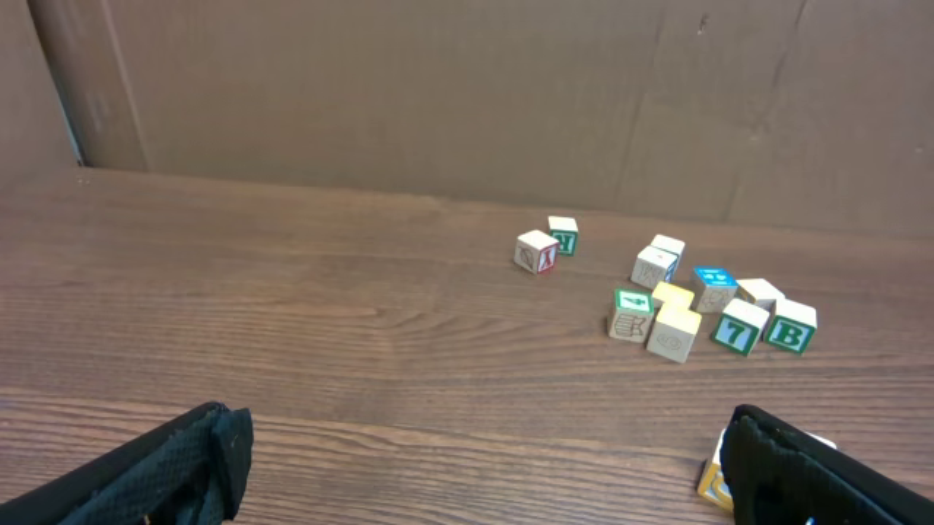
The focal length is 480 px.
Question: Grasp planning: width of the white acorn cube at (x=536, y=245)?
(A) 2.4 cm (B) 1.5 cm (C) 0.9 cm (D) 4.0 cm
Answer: D

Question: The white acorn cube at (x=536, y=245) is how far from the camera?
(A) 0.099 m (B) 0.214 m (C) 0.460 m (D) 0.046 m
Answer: C

